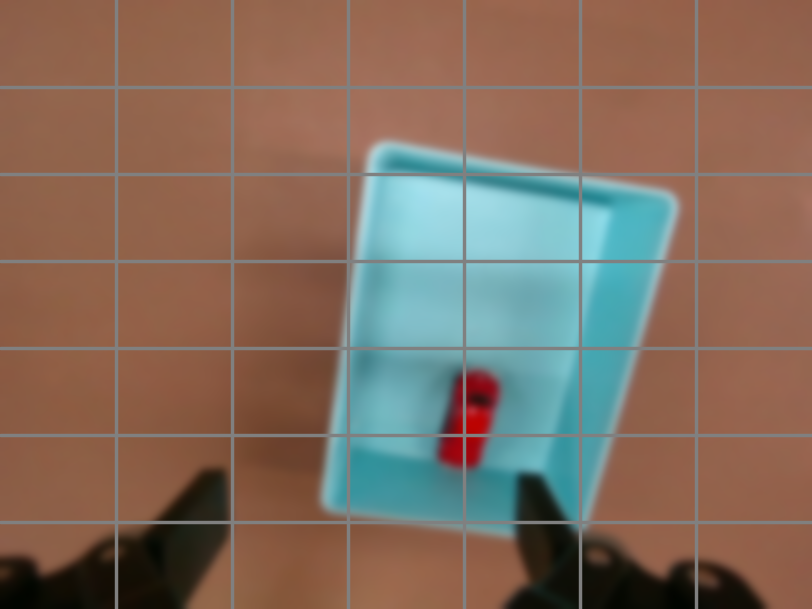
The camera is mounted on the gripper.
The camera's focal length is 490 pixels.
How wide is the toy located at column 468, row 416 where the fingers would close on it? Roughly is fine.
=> 2in.
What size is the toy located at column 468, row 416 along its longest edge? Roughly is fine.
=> 4in.
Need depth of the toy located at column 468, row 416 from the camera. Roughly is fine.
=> 19in.
